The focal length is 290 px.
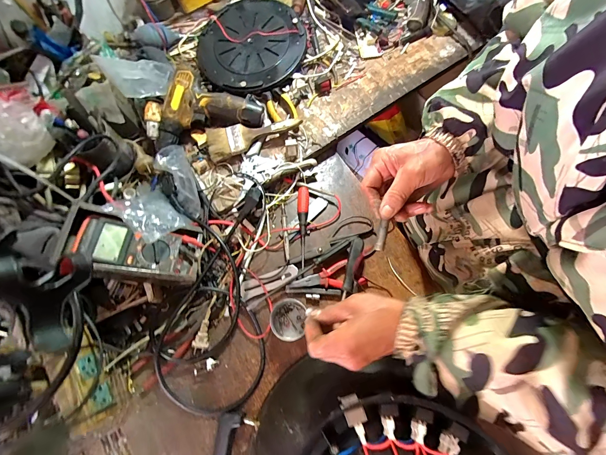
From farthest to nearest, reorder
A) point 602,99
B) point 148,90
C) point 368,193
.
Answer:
1. point 148,90
2. point 368,193
3. point 602,99

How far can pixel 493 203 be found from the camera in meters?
0.354

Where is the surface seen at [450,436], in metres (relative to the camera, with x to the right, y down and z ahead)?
(0.158, 0.223, 0.309)

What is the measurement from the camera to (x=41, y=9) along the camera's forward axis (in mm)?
606

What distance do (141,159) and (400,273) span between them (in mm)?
572

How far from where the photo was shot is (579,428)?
0.246 meters

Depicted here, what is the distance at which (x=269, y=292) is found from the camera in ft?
1.740

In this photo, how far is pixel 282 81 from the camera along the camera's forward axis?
2.106 feet

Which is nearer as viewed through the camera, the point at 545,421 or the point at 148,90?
the point at 545,421

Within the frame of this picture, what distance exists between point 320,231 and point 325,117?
10.07 inches

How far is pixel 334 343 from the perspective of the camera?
0.316 meters

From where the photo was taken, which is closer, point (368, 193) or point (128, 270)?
point (368, 193)

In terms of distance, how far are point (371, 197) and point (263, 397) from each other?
37.5cm

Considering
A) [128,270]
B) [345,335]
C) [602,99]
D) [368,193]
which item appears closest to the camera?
[602,99]

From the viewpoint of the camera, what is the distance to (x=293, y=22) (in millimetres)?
673

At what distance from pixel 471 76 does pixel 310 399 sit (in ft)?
1.490

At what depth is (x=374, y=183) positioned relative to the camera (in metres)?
0.369

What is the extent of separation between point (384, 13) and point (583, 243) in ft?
2.531

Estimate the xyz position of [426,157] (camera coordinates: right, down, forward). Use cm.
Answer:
(14.5, -8.2, 34.0)

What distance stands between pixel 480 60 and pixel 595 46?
224 millimetres

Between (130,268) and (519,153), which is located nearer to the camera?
(519,153)

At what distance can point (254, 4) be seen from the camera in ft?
2.304

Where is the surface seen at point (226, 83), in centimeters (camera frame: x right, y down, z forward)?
(-16.9, -31.7, 63.8)
